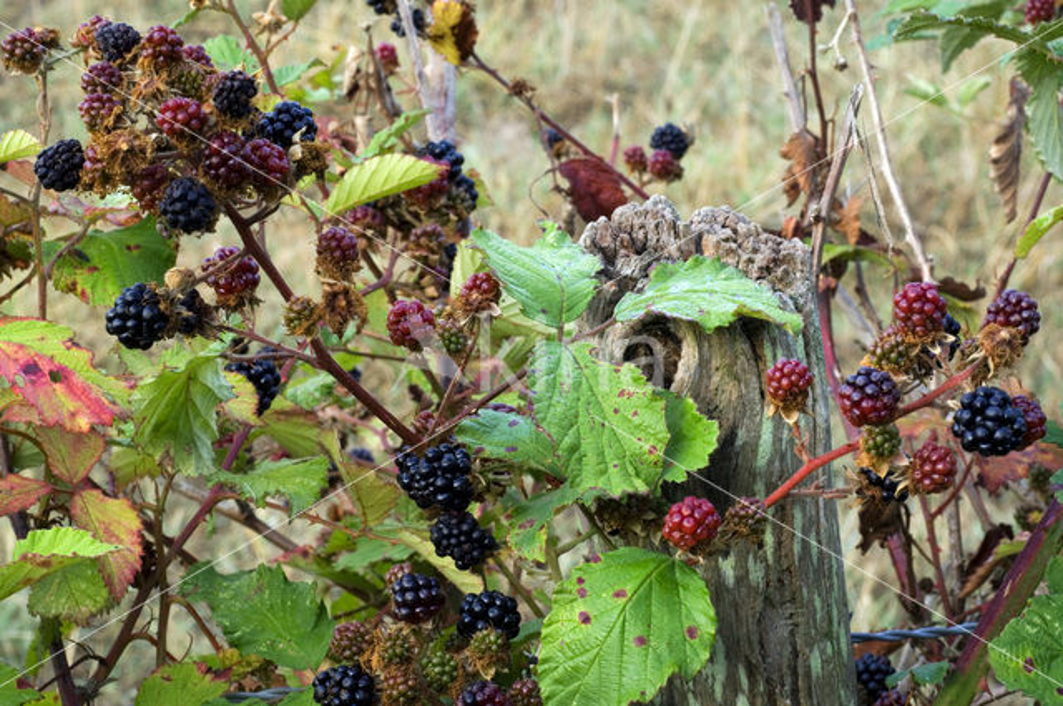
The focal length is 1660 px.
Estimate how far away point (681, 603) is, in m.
0.436
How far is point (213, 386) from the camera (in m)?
0.456
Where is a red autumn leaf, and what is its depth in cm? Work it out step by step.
Pixel: (113, 534)
Endpoints: (93, 490), (128, 587)
Apparent span = sqrt((128 - 93)**2 + (587 - 490)**2) = 103 px
Real span ~ 3.0 cm
Distance = focal length * real span / apparent span = 1660 * 3.0 / 103 = 48.3 cm
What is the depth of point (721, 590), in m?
0.472
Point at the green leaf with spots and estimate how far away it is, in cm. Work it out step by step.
Pixel: (705, 296)
Endpoints: (625, 294), (799, 316)
Apparent span = sqrt((799 - 625)**2 + (316 - 294)**2) = 175 px
Real span ~ 4.7 cm
Distance = focal length * real span / apparent span = 1660 * 4.7 / 175 = 44.6 cm
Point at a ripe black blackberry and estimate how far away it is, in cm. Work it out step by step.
Pixel: (439, 477)
Endpoints: (399, 480), (469, 477)
Apparent span = sqrt((469 - 399)**2 + (480 - 477)**2) = 70 px
Real span ~ 1.9 cm
Distance = focal length * real span / apparent span = 1660 * 1.9 / 70 = 45.1 cm
